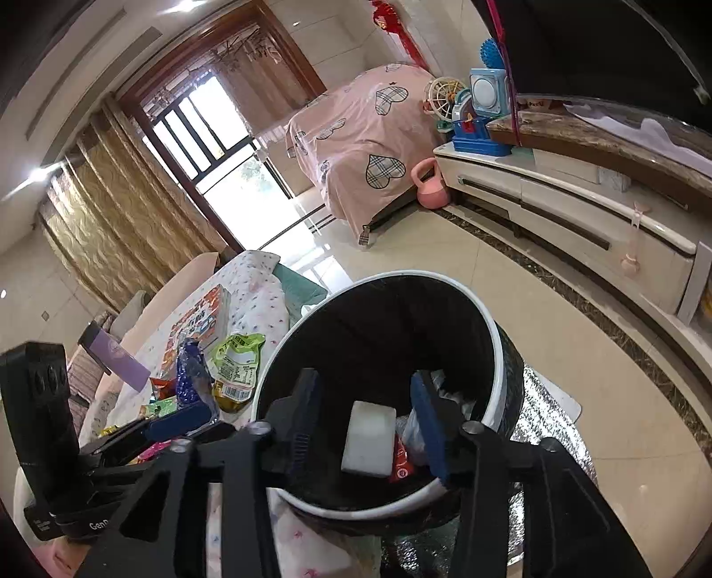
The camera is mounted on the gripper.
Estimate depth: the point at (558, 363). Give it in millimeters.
544 millimeters

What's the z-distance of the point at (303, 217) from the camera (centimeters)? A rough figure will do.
245 centimeters

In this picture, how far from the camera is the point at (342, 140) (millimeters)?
1310 millimeters

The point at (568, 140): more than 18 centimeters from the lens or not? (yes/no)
Yes

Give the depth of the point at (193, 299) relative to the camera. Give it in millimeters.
629 millimeters

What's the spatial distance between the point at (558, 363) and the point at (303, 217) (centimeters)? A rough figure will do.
239 centimeters

